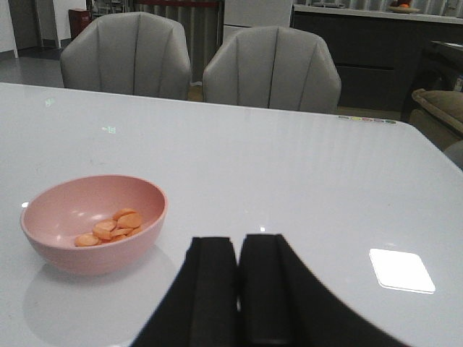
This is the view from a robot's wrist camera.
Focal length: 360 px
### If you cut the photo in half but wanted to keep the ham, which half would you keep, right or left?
Left.

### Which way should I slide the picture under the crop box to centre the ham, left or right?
Right.

